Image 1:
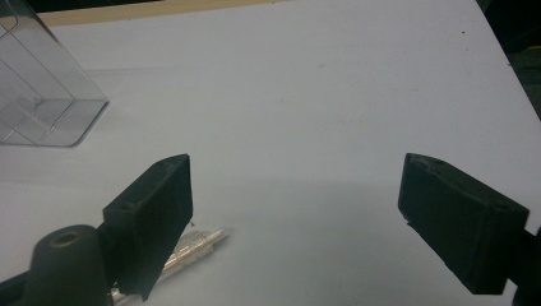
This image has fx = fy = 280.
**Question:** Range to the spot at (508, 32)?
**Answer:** 938 mm

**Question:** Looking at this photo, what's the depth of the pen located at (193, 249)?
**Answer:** 149 mm

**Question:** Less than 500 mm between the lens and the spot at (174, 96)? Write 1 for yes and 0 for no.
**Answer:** 1

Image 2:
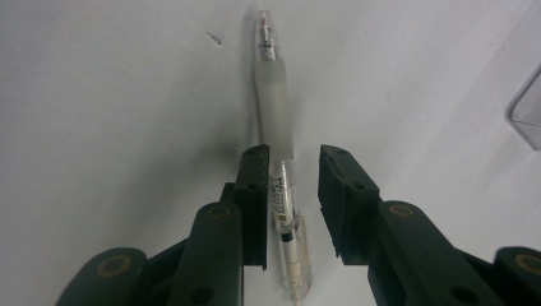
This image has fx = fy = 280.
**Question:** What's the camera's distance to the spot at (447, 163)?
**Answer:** 162 mm

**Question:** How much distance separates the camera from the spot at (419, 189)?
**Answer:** 162 mm

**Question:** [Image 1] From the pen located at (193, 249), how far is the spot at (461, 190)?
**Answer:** 127 mm

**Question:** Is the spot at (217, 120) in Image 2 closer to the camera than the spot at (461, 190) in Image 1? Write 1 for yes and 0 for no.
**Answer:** 0

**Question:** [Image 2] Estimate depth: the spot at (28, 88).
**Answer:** 84 mm

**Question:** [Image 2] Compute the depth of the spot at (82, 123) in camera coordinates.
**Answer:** 92 mm

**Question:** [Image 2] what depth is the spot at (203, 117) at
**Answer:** 105 mm

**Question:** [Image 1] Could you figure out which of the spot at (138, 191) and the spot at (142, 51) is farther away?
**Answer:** the spot at (142, 51)

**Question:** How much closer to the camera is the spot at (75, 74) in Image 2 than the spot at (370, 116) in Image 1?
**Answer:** 110 mm

